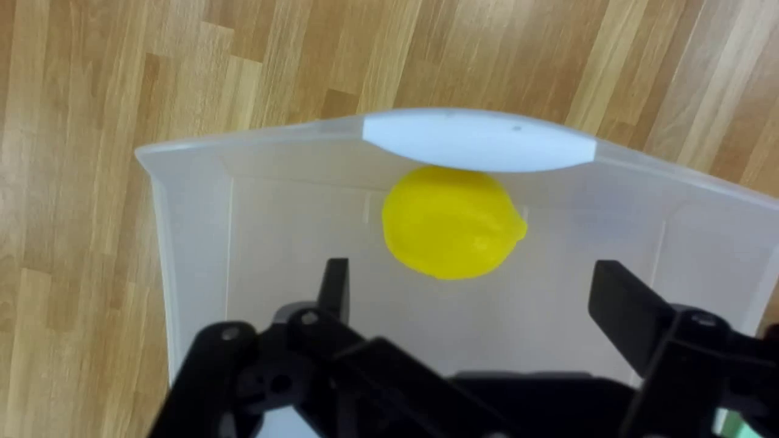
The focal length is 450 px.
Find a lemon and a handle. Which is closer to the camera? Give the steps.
Lemon: at (450, 224), depth ≈ 20.0 cm
Handle: at (478, 141), depth ≈ 15.3 cm
Comparison: 15.3 < 20.0
Answer: handle
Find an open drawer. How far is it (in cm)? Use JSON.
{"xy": [280, 255], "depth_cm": 23.9}
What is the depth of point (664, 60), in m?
0.343
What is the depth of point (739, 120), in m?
0.350
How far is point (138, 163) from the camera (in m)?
0.375
